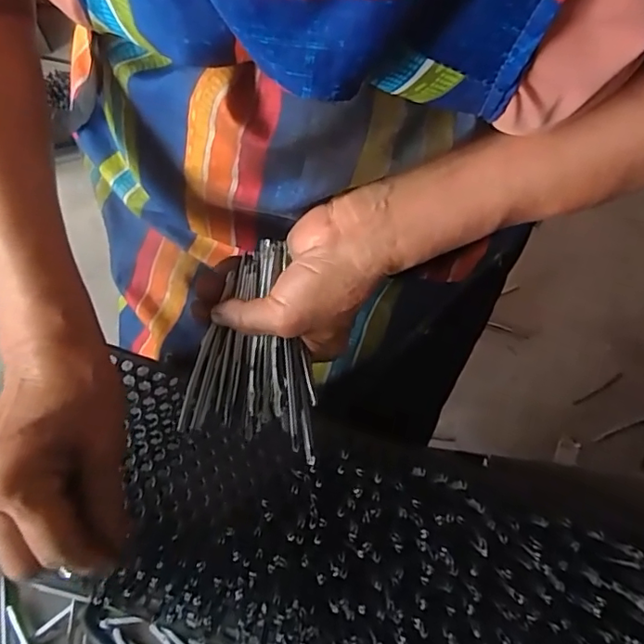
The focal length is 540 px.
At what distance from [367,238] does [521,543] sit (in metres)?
0.19

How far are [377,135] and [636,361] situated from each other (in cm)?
88.8

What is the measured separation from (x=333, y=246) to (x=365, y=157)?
0.05m

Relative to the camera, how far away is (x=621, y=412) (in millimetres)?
968

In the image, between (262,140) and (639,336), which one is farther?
(639,336)

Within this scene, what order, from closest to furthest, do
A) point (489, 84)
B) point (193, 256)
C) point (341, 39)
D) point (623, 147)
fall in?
point (341, 39)
point (489, 84)
point (623, 147)
point (193, 256)

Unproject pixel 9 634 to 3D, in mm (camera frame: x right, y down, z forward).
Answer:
(-231, 225, 416)

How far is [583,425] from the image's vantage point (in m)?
0.97

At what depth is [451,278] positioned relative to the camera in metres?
0.41

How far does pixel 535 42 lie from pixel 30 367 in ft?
0.91

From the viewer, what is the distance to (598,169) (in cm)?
28.8

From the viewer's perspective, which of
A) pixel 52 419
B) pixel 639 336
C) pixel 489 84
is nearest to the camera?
pixel 489 84

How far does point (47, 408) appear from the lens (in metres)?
0.26

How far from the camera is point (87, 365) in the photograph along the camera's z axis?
276 mm

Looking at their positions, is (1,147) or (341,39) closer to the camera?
(341,39)

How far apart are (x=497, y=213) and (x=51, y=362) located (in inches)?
9.81

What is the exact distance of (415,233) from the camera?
0.977 ft

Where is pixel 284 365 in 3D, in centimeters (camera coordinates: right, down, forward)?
(-2.4, 2.3, 32.8)

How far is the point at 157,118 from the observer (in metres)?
0.30

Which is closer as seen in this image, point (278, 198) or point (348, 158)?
point (348, 158)

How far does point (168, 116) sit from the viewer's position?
0.975 feet

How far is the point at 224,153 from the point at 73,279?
0.11 m

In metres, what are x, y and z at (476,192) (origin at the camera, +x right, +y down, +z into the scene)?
(0.084, -0.074, 0.296)
